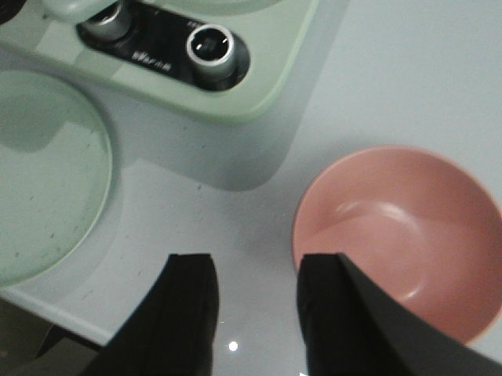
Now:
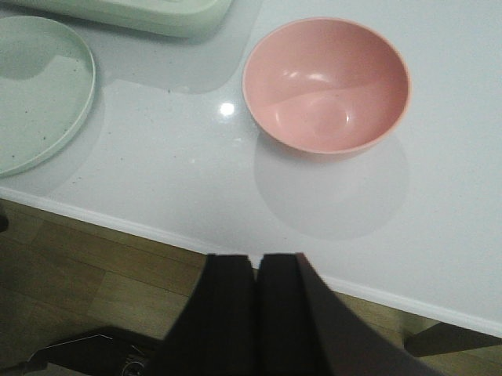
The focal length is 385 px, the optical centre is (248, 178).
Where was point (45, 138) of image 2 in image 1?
[53, 235]
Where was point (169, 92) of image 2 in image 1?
[199, 186]
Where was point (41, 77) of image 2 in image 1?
[50, 150]
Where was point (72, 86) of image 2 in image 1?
[86, 168]
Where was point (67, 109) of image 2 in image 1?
[78, 200]
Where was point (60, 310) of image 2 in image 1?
hidden
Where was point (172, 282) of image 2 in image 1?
hidden
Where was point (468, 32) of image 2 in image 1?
out of view
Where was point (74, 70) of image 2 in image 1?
[89, 145]
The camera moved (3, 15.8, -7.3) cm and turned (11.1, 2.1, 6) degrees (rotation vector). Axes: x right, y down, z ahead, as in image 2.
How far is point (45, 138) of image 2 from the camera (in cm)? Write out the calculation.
In image 1: (53, 235)
Lens distortion: small
With the camera's turn undone = (53, 235) rotated by (-11.1, -2.1, -6) degrees = (35, 339)
Shift in y = 339 − 138 = 201 px
Pixels from centre = 339 − 178 = 161 px
Depth = (focal length × move down − pixels from centre × move ahead) ÷ shift = (385 × 15.8 − 161 × (-7.3)) ÷ 201 = (6083 − (-1175.3)) ÷ 201 = 7258.3 ÷ 201 = 36.1 cm
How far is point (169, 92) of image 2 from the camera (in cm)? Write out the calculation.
In image 1: (199, 186)
Lens distortion: small
With the camera's turn undone = (199, 186) rotated by (-11.1, -2.1, -6) degrees = (188, 268)
Shift in y = 268 − 92 = 176 px
Pixels from centre = 268 − 178 = 90 px
Depth = (focal length × move down − pixels from centre × move ahead) ÷ shift = (385 × 15.8 − 90 × (-7.3)) ÷ 176 = (6083 − (-657)) ÷ 176 = 6740 ÷ 176 = 38.3 cm
